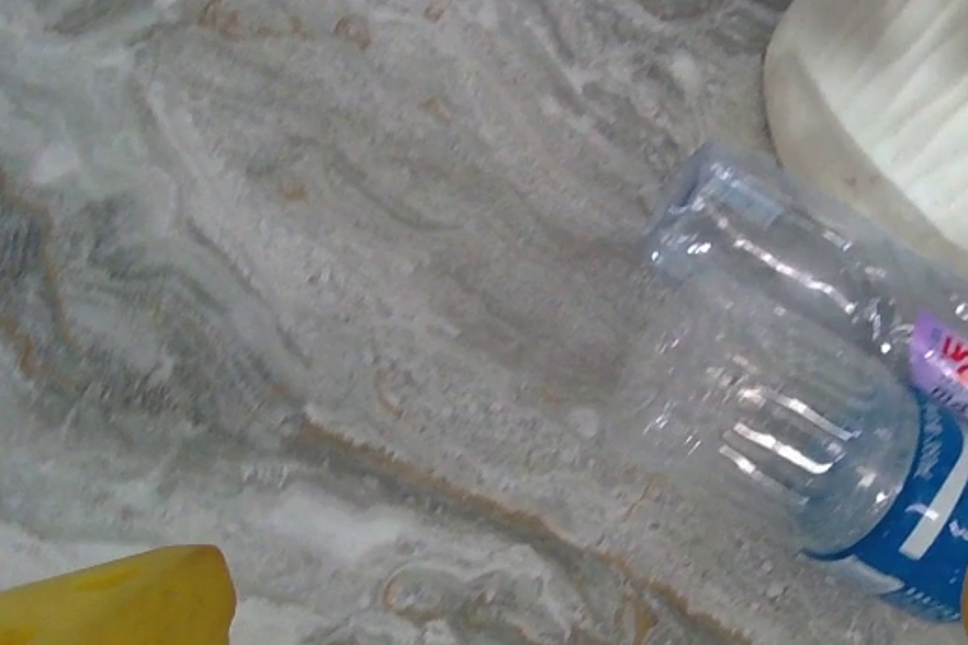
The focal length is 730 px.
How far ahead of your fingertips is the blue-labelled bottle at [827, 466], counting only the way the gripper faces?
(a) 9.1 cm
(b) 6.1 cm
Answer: a
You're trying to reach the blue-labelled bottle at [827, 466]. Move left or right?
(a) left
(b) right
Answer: b
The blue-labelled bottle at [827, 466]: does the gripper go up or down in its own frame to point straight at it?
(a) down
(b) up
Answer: a
